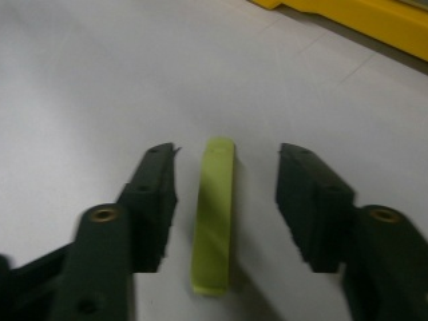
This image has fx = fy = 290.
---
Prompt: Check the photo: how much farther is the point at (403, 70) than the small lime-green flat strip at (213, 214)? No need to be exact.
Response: Approximately 4 centimetres

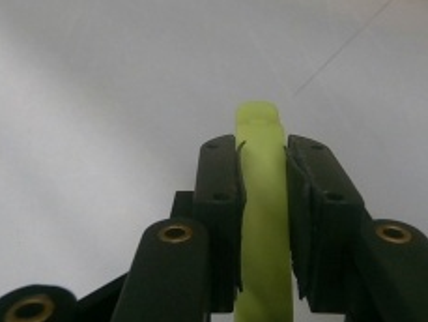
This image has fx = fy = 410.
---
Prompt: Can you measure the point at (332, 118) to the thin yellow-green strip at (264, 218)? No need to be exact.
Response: Approximately 9 centimetres

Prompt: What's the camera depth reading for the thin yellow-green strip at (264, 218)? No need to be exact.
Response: Approximately 9 centimetres

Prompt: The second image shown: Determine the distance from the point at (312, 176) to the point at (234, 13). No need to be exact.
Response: Approximately 15 centimetres

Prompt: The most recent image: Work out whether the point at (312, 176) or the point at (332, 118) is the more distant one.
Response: The point at (332, 118)

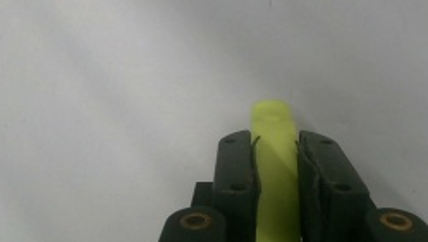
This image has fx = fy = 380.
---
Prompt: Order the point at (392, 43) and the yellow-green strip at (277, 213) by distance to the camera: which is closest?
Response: The yellow-green strip at (277, 213)

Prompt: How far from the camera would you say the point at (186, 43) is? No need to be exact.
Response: Approximately 16 centimetres

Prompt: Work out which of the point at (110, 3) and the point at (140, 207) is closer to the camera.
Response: The point at (140, 207)

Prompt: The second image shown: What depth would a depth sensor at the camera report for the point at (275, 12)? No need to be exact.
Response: Approximately 21 centimetres

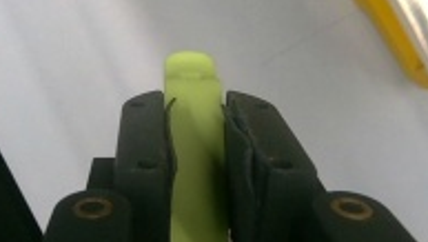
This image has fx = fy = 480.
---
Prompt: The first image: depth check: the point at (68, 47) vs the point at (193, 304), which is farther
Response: The point at (68, 47)

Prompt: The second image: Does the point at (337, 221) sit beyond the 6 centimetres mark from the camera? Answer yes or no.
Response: Yes

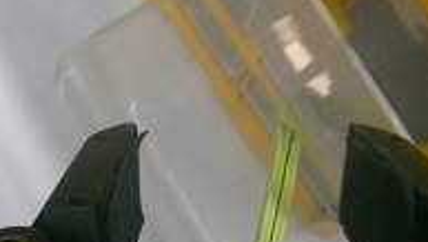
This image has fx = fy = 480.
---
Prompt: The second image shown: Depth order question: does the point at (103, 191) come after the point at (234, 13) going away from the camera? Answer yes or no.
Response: No

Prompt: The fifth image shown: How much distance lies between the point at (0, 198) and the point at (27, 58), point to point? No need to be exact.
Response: Approximately 13 centimetres

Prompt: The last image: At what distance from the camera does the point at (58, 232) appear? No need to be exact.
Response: Approximately 7 centimetres

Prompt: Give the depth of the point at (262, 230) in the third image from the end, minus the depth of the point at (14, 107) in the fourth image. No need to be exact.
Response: -28 centimetres

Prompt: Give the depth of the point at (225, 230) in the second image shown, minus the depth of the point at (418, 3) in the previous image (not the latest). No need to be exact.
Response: -26 centimetres

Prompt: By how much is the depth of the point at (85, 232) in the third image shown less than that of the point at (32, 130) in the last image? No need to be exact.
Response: 28 centimetres

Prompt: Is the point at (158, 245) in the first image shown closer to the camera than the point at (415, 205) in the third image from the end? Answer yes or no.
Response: Yes

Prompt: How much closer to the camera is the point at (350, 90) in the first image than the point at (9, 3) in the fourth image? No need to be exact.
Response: 22 centimetres

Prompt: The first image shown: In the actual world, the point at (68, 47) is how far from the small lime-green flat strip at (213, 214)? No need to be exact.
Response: Approximately 15 centimetres

